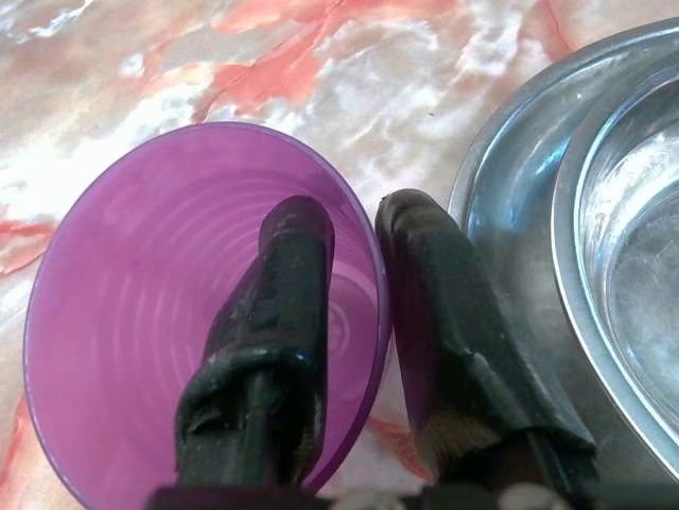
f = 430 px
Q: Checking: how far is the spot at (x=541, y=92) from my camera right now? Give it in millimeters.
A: 160 millimeters
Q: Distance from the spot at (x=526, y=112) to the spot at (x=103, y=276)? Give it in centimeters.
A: 15.4 centimeters
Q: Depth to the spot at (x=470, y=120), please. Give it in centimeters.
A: 18.8 centimeters
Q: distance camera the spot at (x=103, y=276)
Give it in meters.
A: 0.124 meters
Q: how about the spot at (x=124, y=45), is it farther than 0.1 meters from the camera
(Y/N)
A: Y
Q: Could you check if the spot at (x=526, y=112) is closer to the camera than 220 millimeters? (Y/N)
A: Y
